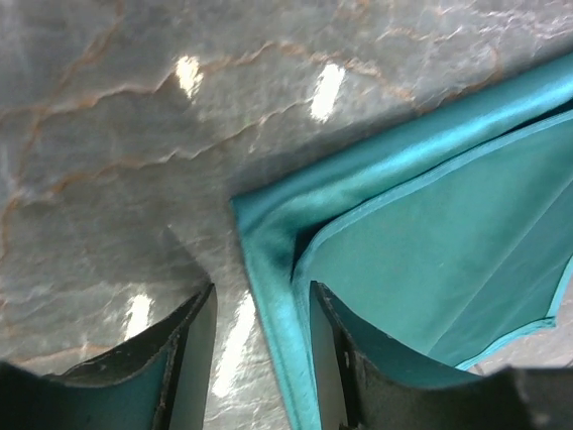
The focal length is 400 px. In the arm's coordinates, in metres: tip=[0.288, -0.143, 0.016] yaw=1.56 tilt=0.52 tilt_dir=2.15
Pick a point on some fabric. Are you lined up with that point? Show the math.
Fabric: pixel (440, 226)
Going straight down, the gripper lands at: (256, 285)
Gap right in the image ≈ 0.097 m
Gap up in the image ≈ 0.000 m
Image right, in the arm's axes = (cos(yaw), sin(yaw)) = (cos(1.56), sin(1.56)) = (0.011, 1.000)
Image up, in the arm's axes = (-sin(yaw), cos(yaw)) = (-1.000, 0.011)
Move = gap right · image right + gap up · image up = 0.097 · (0.011, 1.000) + 0.000 · (-1.000, 0.011) = (0.001, 0.097) m
New position = tip + move = (0.288, -0.143) + (0.001, 0.097) = (0.289, -0.046) m
Length of the move = √(0.001² + 0.097²) = 0.097 m
Lined up (within 0.02 m)? 0.097 ≥ 0.02, so no
